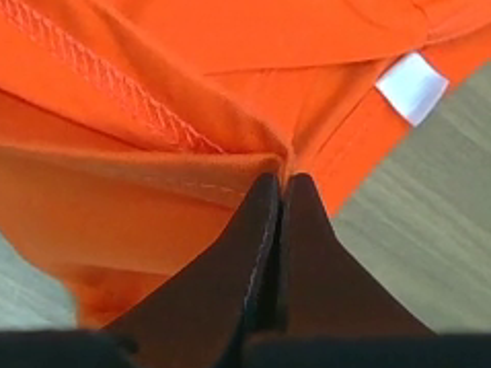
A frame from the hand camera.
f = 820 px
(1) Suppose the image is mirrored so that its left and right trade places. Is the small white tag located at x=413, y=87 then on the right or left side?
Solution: Left.
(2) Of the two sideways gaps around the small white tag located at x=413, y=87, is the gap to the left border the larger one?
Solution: Yes.
